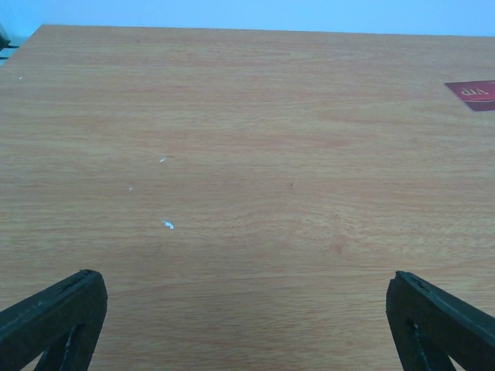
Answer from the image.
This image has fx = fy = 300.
[request] Please say if the card is on the left or right of the tool.
[reply] Right.
[request] What is the depth gap between the gripper fingertips and the card, along the approach direction only?
[reply] Roughly 26.3 centimetres.
[request] camera image wise should i go up or down to be aiming at the card
[reply] Up.
